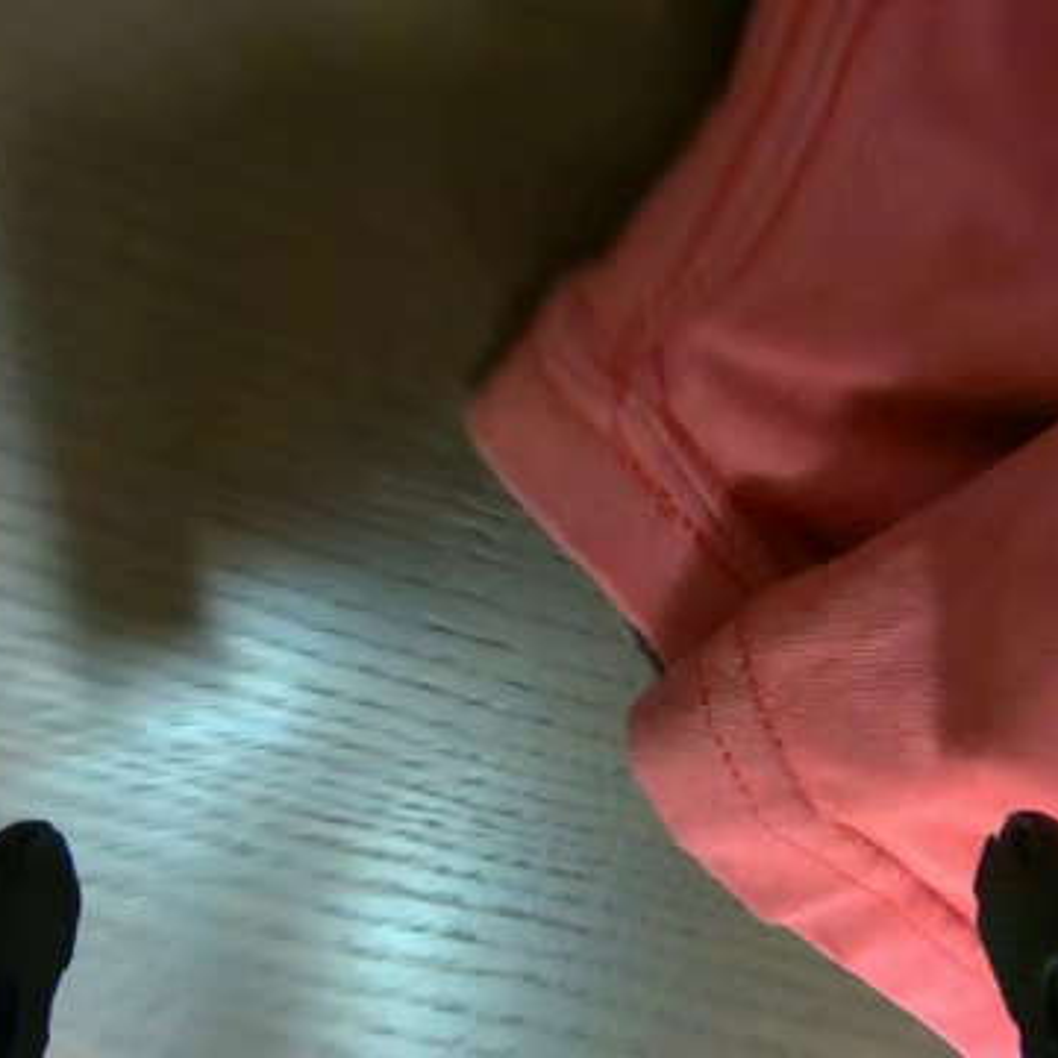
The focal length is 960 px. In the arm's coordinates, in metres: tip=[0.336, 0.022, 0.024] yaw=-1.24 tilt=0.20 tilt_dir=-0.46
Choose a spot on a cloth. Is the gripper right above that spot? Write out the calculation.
Cloth: at (971, 421)
Where the gripper would land: (483, 691)
Gap right in the image ~ 0.062 m
Gap up in the image ~ 0.038 m
Image right, in the arm's axes = (cos(yaw), sin(yaw)) = (cos(-1.24), sin(-1.24)) = (0.325, -0.946)
Image up, in the arm's axes = (-sin(yaw), cos(yaw)) = (0.946, 0.325)
Move = gap right * image right + gap up * image up = 0.062 * (0.325, -0.946) + 0.038 * (0.946, 0.325) = (0.056, -0.046) m
New position = tip + move = (0.336, 0.022) + (0.056, -0.046) = (0.392, -0.024) m
Length of the move = sqrt(0.056**2 + (-0.046)**2) = 0.072 m
Lined up (within 0.02 m)? 0.072 >= 0.02, so no
